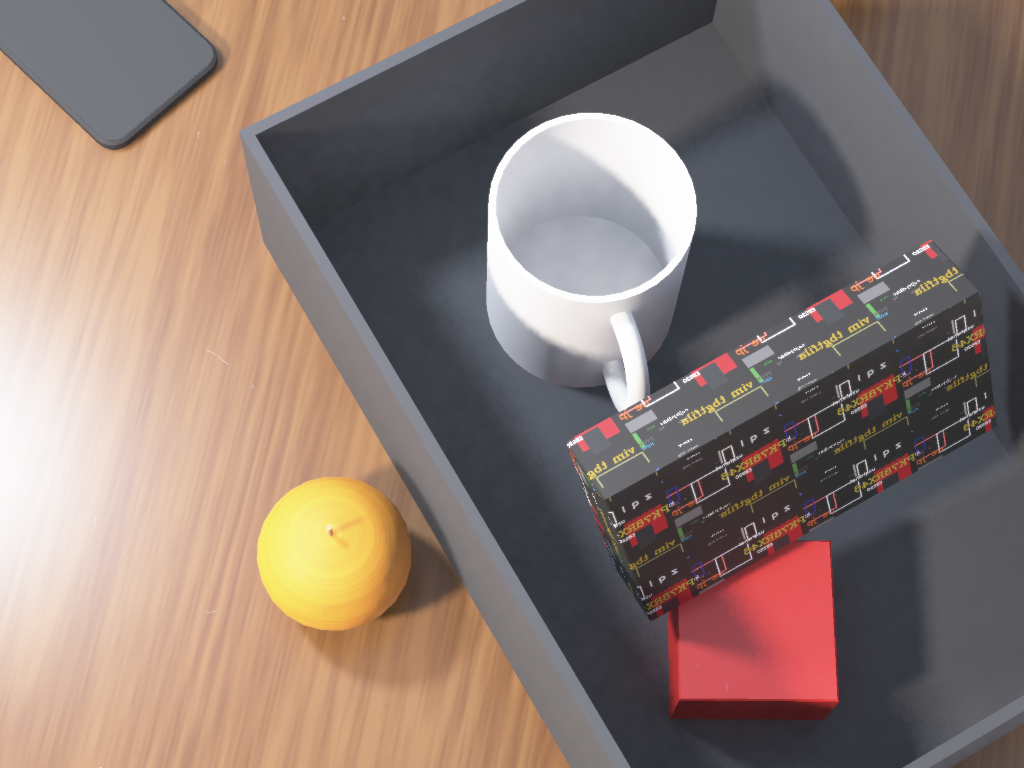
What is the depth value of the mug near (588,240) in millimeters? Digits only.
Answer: 1033
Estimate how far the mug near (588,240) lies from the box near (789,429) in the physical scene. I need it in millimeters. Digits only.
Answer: 199
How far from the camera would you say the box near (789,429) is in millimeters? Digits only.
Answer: 872
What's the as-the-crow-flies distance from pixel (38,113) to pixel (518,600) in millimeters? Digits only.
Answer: 384
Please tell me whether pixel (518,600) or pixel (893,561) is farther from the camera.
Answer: pixel (893,561)
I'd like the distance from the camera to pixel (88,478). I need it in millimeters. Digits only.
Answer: 994
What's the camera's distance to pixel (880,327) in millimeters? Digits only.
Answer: 868
